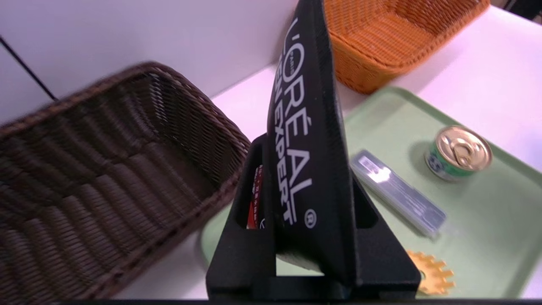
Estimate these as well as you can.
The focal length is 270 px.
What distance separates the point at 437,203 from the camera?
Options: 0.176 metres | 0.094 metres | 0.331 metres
0.331 metres
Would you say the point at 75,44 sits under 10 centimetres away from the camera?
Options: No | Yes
No
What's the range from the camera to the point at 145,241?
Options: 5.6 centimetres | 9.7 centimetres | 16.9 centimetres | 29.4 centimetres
29.4 centimetres
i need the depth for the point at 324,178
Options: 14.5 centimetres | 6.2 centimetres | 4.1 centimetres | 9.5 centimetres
6.2 centimetres
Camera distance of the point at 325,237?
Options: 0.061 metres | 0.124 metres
0.061 metres
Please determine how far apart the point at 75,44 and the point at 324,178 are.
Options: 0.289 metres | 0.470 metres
0.289 metres
